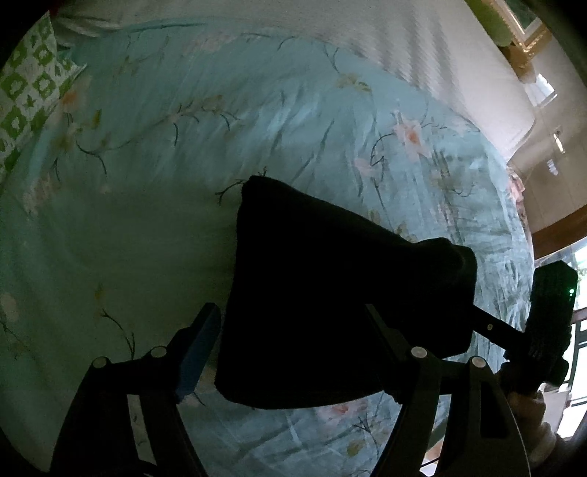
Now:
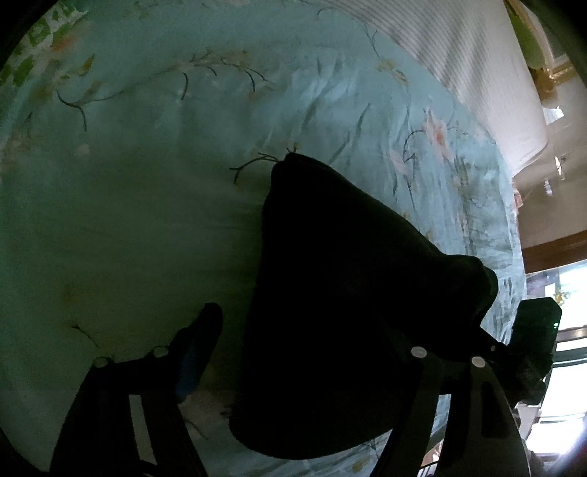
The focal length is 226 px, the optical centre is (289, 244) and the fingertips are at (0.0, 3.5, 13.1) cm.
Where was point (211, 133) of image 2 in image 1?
[197, 167]
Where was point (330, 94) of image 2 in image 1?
[294, 120]
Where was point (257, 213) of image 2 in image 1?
[237, 224]
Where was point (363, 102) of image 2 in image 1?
[326, 120]
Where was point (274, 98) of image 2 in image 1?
[245, 133]
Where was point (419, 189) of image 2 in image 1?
[388, 188]
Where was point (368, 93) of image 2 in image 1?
[329, 111]
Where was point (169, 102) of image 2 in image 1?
[166, 148]
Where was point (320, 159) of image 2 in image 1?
[283, 178]
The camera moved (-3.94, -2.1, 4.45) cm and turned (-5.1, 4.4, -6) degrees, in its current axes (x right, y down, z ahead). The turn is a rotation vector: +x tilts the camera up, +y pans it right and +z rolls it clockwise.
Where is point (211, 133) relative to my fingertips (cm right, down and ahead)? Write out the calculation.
Same point in image 1: (197, 167)
Lens distortion: large, but it has little effect on this depth
With the camera's turn undone = (197, 167) rotated by (5.1, -4.4, 6) degrees = (183, 130)
Disparity in x = 183 - 211 = -28 px
Pixels from centre = 183 - 289 = -106 px
Depth = (focal length · move right - pixels from centre · move ahead) / disparity = (226 · (-3.94) - (-106) · 4.45) / (-28) = (-890.44 - (-471.7)) / (-28) = -418.74 / (-28) = 15.0 cm
Right of the camera ≈ -5.9 cm
Down from the camera ≈ -8.6 cm
Offset = (right, down, depth) - fingertips = (-5.9, -8.6, 15.0) - (0.0, 3.5, 13.1) = (-5.9, -12.1, 1.9) cm
Between the fingers? no
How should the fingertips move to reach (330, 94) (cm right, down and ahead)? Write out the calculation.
Same point in image 1: (294, 120)
Lens distortion: too large to triangulate
Depth ≈ 20.3 cm
Right of the camera ≈ 4.4 cm
Down from the camera ≈ -16.3 cm
Offset = (right, down, depth) - fingertips = (4.4, -16.3, 20.3) - (0.0, 3.5, 13.1) = (4.4, -19.8, 7.2) cm
Between the fingers? no
